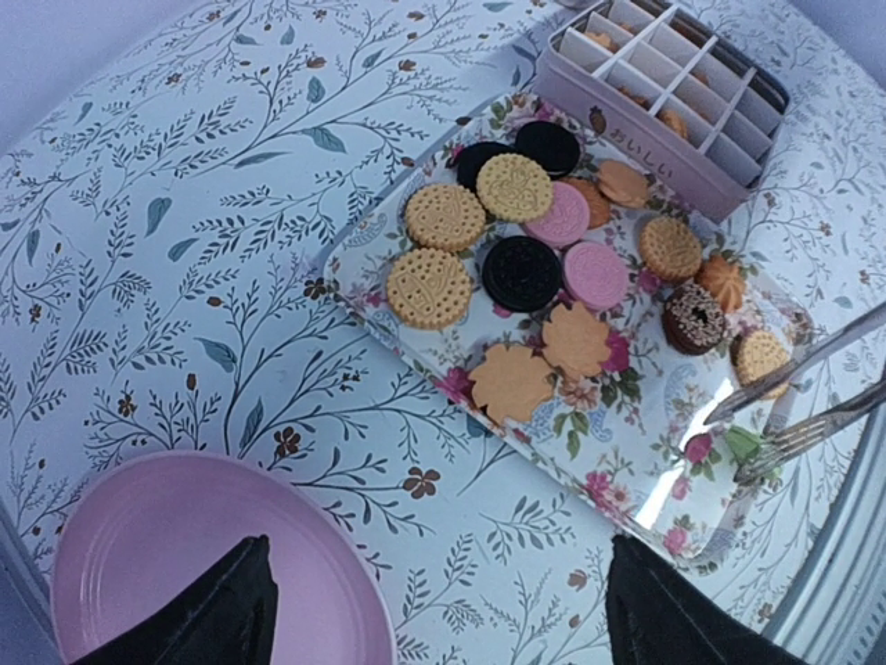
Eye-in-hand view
Input: If you push the box @ (654, 63) toward the centre of the photo, on which side of it are you, left or right?
Output: right
Input: Sliding the camera sideways to get the floral tray @ (619, 435) out of the shot quickest, which way should it move, left or right?
Output: left
